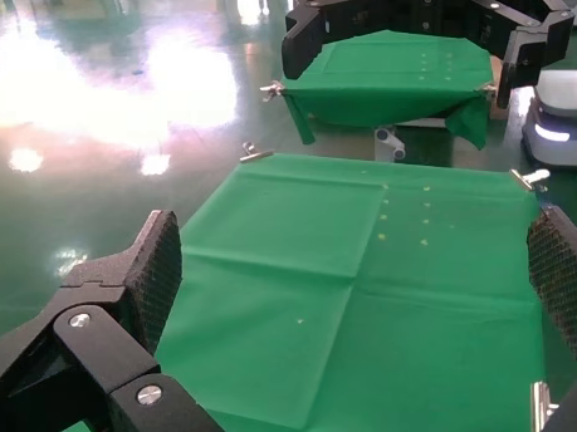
1. Report the depth value at the surface at column 406, row 379.
A) 69.3cm
B) 97.7cm
C) 49.1cm
A
2. Can you estimate how far the surface at column 454, row 351 is from the surface at column 406, row 333?
A) 4.8cm
B) 6.8cm
B
3. In terms of distance to the camera, which is greater: the surface at column 406, row 333 or the surface at column 244, row 189?
A) the surface at column 244, row 189
B) the surface at column 406, row 333
A
4. Need depth of the surface at column 454, row 351 from the camera.
A) 35.2cm
B) 50.6cm
C) 72.6cm
C
5. What is the distance between the camera and the surface at column 283, row 205?
A) 445.6cm
B) 272.8cm
C) 102.3cm
D) 167.1cm
C
6. Please report the distance between the lens and the surface at column 456, row 339.
A) 36.9cm
B) 74.2cm
B
7. Estimate the real-world distance between the surface at column 456, row 339 and the surface at column 406, row 379.
A) 48.3cm
B) 22.2cm
C) 10.2cm
C
8. Not the pixel distance, the real one: how far is the surface at column 329, row 177 from the surface at column 283, row 205?
A) 20.5cm
B) 13.4cm
C) 8.7cm
D) 31.5cm
B
